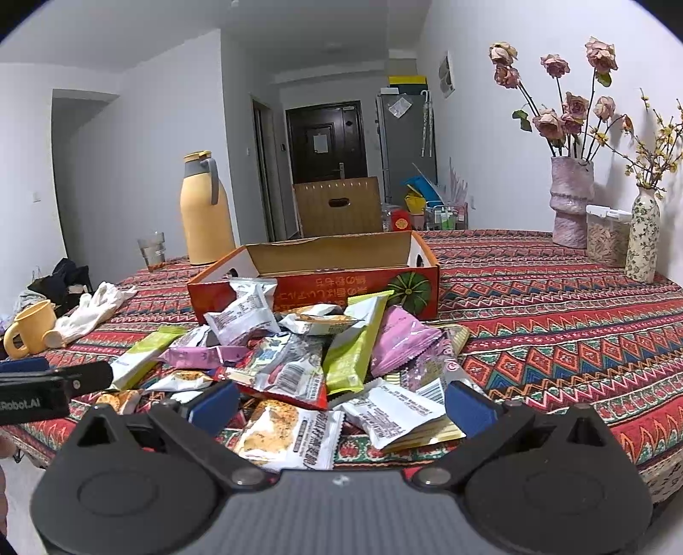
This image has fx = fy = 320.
point (463, 197) range from camera (cm): 212
point (251, 70) distance from lens (cm): 295
point (251, 70) ↔ point (231, 89) distance (cm): 79
point (343, 319)/point (175, 213) farther from lens: point (175, 213)
est. distance point (463, 197) to point (357, 349) (cm): 222
how much farther point (231, 89) is than point (357, 349) (cm): 226
